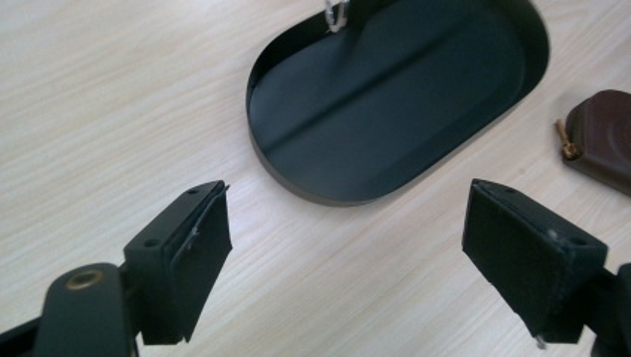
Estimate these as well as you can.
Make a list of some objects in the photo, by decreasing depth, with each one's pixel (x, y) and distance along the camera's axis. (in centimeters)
- brown leather zipper case: [596, 136], 27.9 cm
- black oval tray: [353, 115], 27.6 cm

